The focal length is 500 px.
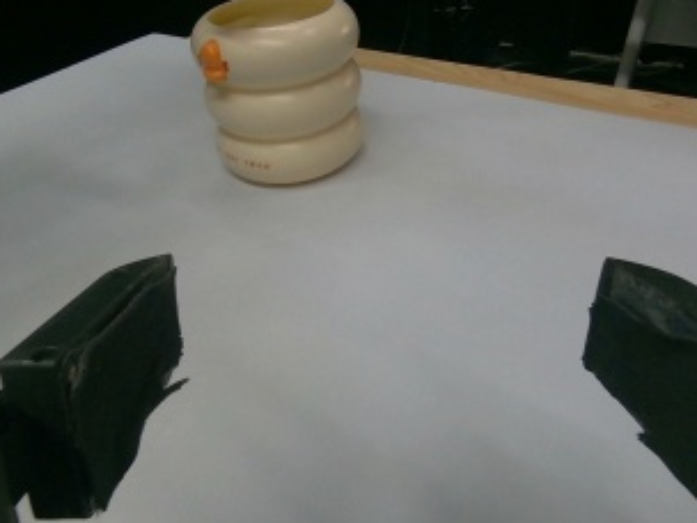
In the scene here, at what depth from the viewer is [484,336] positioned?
0.728ft

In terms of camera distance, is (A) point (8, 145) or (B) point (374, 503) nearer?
(B) point (374, 503)

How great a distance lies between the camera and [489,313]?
0.759 ft

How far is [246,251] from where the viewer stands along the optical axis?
27.9 centimetres

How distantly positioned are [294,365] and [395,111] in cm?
24.9

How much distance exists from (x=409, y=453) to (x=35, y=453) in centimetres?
14.4

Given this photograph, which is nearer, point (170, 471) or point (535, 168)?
point (170, 471)

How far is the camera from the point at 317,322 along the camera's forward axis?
0.23 metres

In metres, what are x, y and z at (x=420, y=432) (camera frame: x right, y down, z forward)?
(0.027, 0.065, 0.190)

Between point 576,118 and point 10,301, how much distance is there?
0.38 m

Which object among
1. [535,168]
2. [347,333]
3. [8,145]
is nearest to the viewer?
[347,333]

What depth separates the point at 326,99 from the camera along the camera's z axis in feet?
0.96

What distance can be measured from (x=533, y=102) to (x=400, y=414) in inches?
11.40

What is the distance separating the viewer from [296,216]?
299 millimetres

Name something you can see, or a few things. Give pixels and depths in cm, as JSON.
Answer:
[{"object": "cup", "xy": [287, 86], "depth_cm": 27.7}]

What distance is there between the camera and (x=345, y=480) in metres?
0.18

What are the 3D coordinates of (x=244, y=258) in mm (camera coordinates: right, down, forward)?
(-58, -2, 275)

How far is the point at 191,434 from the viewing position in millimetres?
196
